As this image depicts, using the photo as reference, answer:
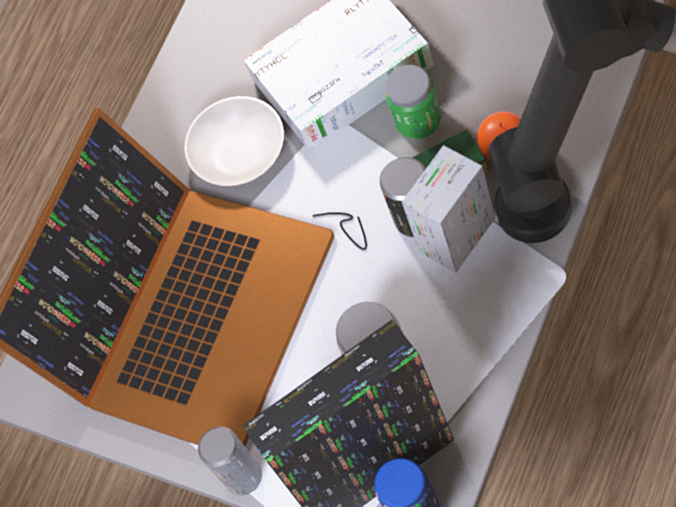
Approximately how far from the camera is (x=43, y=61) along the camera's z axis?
3.374 metres

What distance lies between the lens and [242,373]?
2.131 meters

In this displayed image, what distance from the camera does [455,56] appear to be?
230.2 cm

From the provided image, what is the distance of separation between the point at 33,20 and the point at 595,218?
133.5 centimetres

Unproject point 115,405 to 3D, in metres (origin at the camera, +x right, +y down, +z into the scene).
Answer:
(-0.309, 0.210, 2.150)

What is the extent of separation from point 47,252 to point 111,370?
0.674 feet

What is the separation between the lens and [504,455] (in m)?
2.782

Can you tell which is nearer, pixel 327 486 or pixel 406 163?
pixel 327 486

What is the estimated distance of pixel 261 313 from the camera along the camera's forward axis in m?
2.165

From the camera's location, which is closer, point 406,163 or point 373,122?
point 406,163

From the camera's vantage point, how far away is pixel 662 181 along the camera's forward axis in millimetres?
2954

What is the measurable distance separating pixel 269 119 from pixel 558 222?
18.39 inches

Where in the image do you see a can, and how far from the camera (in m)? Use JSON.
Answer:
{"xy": [230, 460], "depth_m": 1.952}

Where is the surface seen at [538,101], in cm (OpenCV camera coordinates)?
(24.5, -18.5, 189.5)

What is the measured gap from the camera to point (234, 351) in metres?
2.148

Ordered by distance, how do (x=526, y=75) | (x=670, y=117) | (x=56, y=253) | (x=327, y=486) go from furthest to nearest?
1. (x=670, y=117)
2. (x=526, y=75)
3. (x=56, y=253)
4. (x=327, y=486)

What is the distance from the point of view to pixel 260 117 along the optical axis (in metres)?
2.303

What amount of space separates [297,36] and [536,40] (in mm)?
353
